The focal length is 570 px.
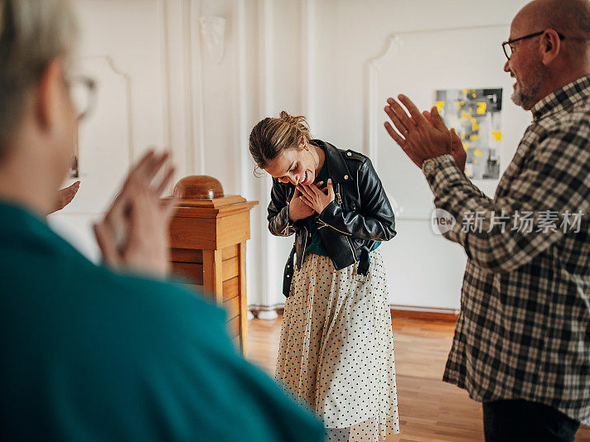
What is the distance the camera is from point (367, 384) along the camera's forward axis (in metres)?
2.56

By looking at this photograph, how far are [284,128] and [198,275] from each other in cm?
88

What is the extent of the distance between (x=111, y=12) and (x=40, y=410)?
20.0 feet

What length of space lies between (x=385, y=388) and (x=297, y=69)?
3398 mm

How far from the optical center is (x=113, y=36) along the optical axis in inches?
231

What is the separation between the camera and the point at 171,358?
1.53ft

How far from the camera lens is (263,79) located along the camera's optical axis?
17.1 feet

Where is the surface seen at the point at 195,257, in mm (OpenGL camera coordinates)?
(-495, -184, -2824)

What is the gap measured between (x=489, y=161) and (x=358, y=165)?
2794 millimetres

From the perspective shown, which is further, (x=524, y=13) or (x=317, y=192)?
(x=317, y=192)

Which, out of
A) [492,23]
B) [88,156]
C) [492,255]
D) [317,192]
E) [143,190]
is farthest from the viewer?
[88,156]

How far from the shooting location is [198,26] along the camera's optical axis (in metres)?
5.33

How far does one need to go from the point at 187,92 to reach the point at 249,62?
71 centimetres

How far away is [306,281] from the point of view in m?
2.61

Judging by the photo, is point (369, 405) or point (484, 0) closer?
point (369, 405)

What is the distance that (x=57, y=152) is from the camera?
541 millimetres

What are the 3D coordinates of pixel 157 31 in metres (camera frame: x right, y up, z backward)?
(-1.36, 1.89, -5.62)

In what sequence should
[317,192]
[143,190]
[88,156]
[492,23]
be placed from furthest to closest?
1. [88,156]
2. [492,23]
3. [317,192]
4. [143,190]

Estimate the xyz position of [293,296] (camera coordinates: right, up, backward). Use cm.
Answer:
(-1, -36, -267)

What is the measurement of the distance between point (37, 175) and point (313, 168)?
83.5 inches

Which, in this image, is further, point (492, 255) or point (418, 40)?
point (418, 40)

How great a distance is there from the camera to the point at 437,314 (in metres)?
5.25

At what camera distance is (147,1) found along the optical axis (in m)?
5.62
